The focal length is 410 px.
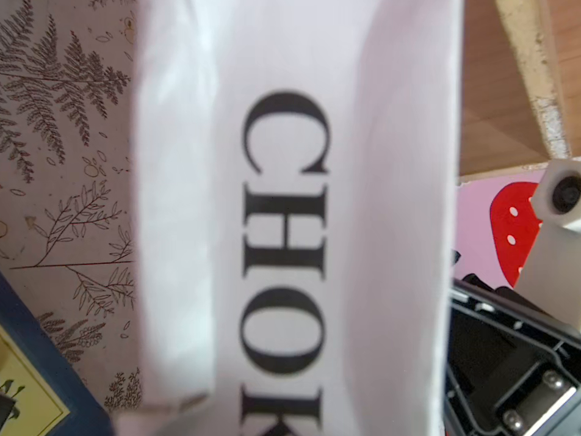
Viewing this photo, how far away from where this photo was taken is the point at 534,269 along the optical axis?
0.23 meters

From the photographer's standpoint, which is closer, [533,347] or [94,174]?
[533,347]

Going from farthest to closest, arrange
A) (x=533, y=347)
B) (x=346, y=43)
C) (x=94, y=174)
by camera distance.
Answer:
(x=94, y=174) > (x=533, y=347) > (x=346, y=43)

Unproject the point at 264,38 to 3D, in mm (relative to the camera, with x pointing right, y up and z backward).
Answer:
(-3, 22, -51)

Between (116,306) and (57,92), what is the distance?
116 mm

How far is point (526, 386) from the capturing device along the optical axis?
0.17 metres

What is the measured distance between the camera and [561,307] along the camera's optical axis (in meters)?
0.21

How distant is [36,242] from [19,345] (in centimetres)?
5.0

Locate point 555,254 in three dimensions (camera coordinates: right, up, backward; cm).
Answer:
(13.8, -1.7, -21.9)

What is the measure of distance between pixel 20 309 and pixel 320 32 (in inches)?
7.22

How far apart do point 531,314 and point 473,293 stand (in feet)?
0.08

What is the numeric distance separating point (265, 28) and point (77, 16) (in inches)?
9.20

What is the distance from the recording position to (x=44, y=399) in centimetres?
18.5

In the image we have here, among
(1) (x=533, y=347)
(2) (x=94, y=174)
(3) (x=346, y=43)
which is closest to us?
(3) (x=346, y=43)

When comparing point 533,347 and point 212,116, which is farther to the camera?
point 533,347

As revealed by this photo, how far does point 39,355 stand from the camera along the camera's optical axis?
0.597ft

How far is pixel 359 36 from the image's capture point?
0.168ft

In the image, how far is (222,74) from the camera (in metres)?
0.05

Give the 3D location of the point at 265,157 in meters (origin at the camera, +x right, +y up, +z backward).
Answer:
(-0.003, 0.007, -0.053)

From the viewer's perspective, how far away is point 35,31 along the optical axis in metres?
0.21

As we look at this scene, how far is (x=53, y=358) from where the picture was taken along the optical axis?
0.19 m

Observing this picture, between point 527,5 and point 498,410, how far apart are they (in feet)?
0.52
